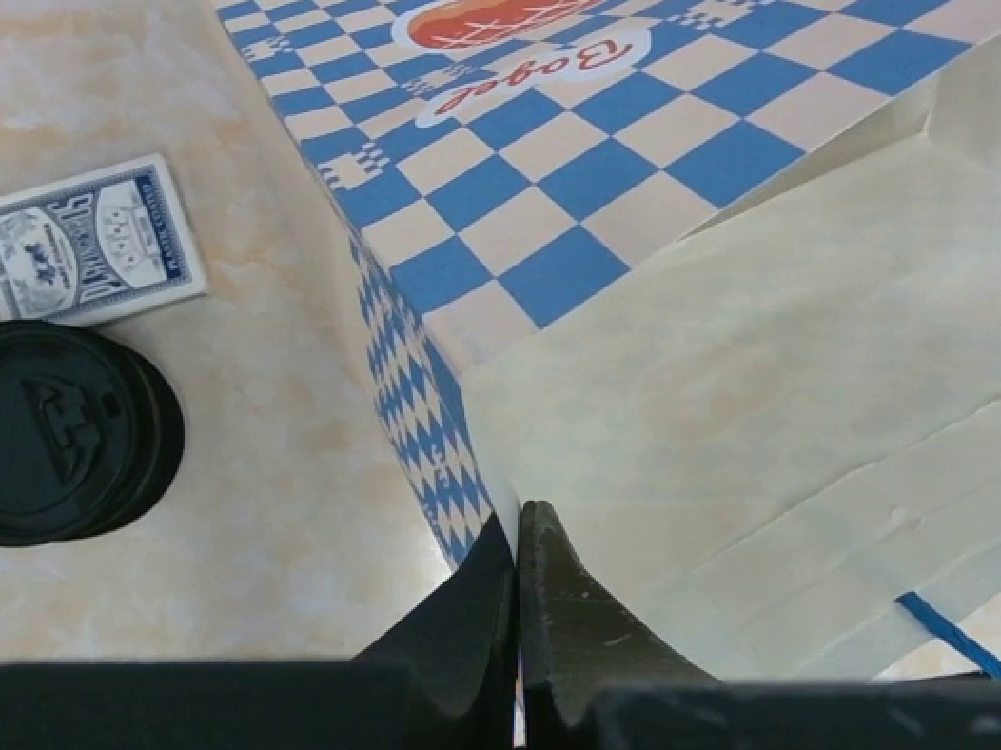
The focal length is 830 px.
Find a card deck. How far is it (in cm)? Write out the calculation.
Location: (88, 240)
Edges: (66, 180), (106, 321)
Size in pixels = √((106 - 66)² + (321 - 180)²) = 147 px
Physical size ≈ 6.6 cm
Distance = focal length · physical size / size in pixels = 830 · 6.6 / 147 = 37.3 cm
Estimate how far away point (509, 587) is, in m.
0.10
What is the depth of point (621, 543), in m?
0.26
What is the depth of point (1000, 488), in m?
0.24
